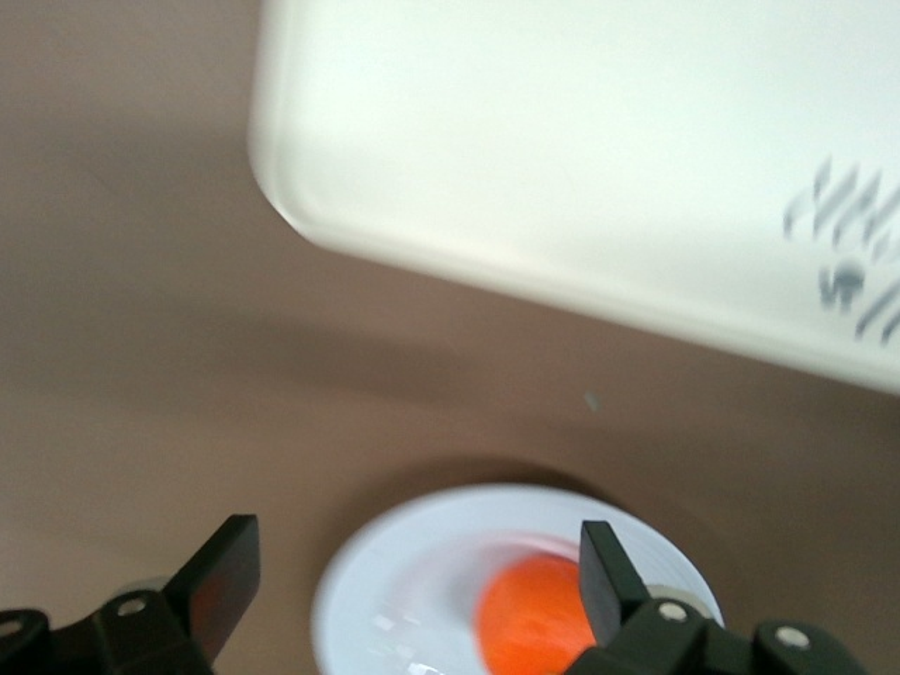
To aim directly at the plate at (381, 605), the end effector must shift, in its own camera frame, down.
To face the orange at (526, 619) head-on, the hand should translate 4.6 cm to the right and 8.5 cm down.
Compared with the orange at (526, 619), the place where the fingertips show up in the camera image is higher.
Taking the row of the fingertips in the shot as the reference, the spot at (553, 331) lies above it.
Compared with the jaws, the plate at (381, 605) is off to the left.
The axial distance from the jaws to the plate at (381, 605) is 13.7 cm.
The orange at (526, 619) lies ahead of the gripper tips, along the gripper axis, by 10.1 cm.
